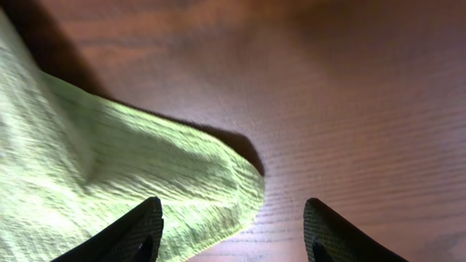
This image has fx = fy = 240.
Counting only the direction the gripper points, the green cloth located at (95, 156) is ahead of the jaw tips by 6.6 centimetres.
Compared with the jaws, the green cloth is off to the left.
